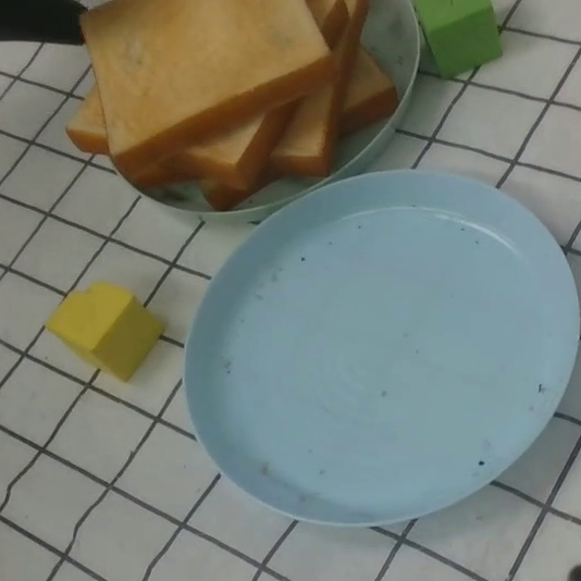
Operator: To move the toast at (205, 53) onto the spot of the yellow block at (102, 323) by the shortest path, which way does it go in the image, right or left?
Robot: left
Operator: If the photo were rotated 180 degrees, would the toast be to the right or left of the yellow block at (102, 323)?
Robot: left
